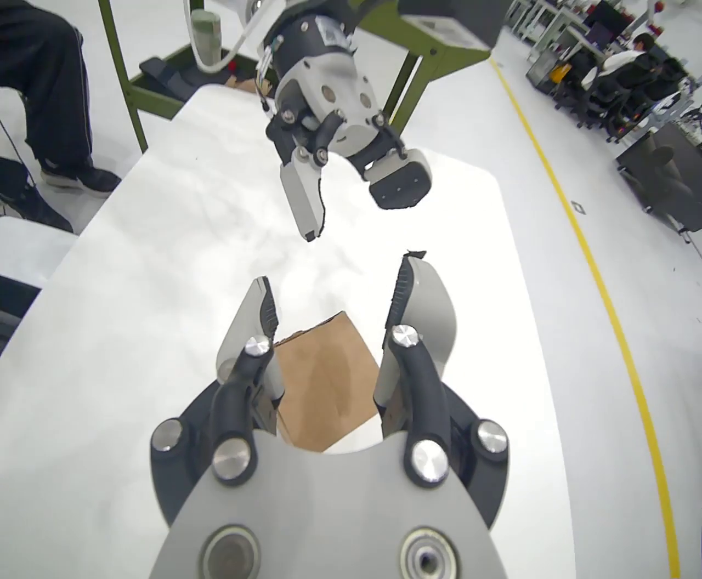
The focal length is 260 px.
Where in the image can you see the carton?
(324, 378)

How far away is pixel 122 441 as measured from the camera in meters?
0.21

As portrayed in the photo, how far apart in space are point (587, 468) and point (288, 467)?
1.54 m

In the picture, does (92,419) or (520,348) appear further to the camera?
(520,348)

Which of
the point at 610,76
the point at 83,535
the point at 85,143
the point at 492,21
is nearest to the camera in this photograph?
the point at 492,21

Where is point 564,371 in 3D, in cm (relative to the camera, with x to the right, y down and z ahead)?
(104.6, 42.3, 117.2)

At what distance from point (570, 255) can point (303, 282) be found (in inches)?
79.71

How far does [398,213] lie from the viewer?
0.41 metres

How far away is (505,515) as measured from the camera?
250 mm

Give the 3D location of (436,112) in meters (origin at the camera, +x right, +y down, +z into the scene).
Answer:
(0.761, -1.328, 2.038)

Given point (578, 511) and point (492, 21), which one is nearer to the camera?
point (492, 21)

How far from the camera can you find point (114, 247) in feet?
0.93

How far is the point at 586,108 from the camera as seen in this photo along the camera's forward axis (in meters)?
3.01

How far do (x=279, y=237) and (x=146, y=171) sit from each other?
195mm

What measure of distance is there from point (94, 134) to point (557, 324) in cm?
233.8

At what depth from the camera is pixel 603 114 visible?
304.8cm

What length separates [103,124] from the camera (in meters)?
1.12

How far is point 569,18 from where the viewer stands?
10.163ft
